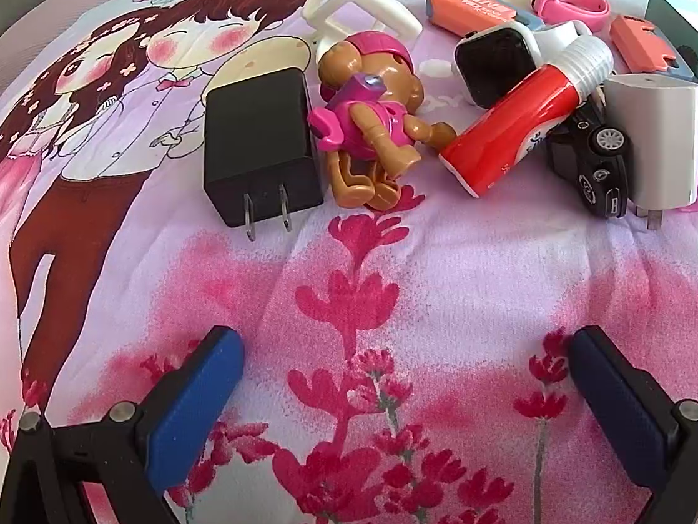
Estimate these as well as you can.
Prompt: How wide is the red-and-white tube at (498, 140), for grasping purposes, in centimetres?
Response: 1.8 centimetres

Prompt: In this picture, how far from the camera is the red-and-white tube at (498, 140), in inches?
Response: 4.7 inches

